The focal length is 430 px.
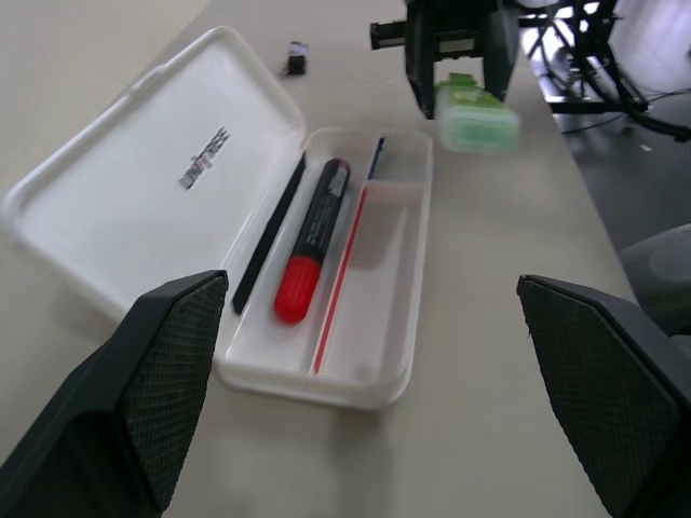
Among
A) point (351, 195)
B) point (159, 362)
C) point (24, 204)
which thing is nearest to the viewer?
point (159, 362)

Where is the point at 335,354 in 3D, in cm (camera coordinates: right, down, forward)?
(-0.4, 4.3, 19.3)

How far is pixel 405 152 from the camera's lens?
300 mm

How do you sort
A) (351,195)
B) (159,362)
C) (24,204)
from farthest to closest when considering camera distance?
(351,195) → (24,204) → (159,362)

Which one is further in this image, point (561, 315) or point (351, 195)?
point (351, 195)

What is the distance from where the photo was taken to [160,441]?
66mm

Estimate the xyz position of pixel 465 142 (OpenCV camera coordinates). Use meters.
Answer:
(0.052, -0.050, 0.182)

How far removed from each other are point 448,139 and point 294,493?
0.499ft

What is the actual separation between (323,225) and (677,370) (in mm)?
194

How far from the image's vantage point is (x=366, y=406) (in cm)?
17.0

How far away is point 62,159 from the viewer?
0.161 meters

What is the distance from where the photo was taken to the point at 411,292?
0.210 metres

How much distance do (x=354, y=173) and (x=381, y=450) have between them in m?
0.186

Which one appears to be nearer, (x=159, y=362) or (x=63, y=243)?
(x=159, y=362)

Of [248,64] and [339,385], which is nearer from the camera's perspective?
[339,385]

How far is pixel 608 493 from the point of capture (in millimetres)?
69

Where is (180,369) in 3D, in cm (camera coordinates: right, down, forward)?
(-2.9, 1.9, 7.4)

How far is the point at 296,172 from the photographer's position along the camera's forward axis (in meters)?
0.279

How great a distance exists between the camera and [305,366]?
7.48 inches

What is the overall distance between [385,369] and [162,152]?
0.474 feet

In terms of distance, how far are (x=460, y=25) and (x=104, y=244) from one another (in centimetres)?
19.9

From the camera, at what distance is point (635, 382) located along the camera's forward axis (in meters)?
0.063
